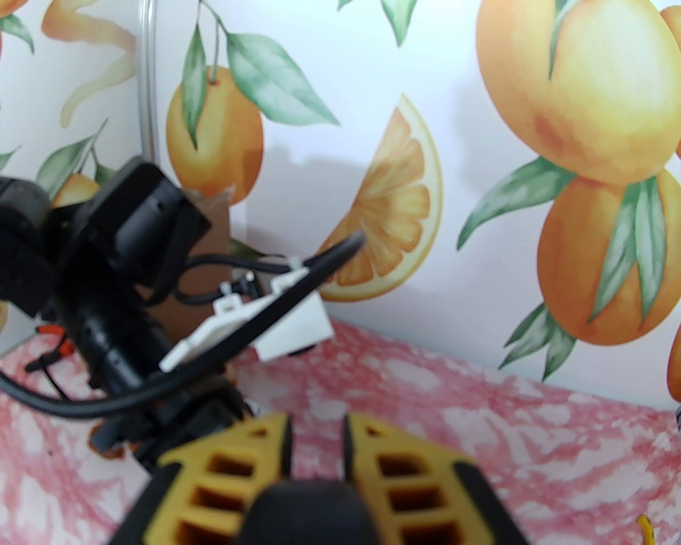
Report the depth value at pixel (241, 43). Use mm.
~499 millimetres
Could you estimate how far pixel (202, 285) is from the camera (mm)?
~442 millimetres
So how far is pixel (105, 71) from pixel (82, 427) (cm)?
~65.0 centimetres
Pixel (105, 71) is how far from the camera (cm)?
~54.0 centimetres
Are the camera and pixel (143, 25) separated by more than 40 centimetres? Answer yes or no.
yes
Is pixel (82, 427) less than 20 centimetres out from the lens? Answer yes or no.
no
